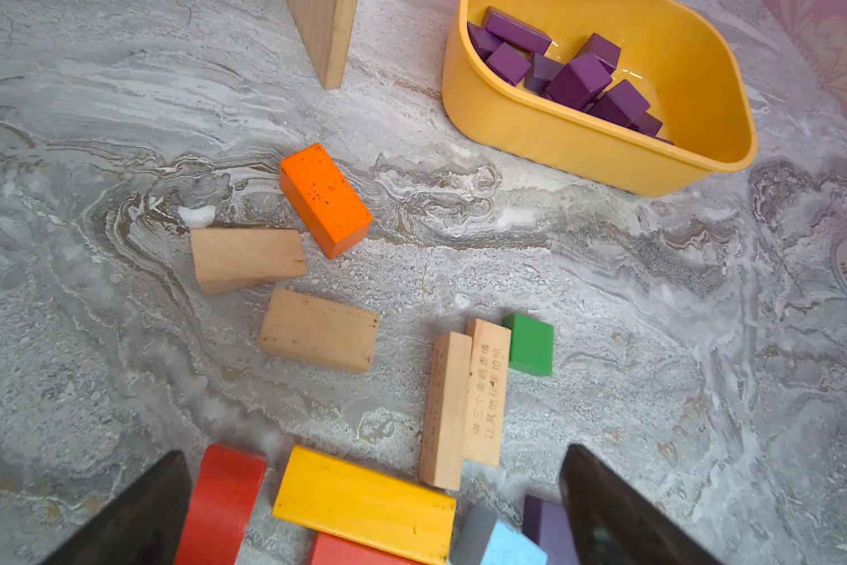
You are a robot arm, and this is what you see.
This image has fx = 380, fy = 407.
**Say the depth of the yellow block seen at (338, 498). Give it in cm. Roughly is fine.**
Roughly 19cm.

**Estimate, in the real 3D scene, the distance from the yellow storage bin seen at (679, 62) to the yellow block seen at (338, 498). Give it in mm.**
Roughly 440mm.

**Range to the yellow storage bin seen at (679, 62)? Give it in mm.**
Roughly 351mm.

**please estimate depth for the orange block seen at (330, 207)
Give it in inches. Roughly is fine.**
Roughly 9in.

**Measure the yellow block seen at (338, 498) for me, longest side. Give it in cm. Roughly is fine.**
Roughly 9cm.

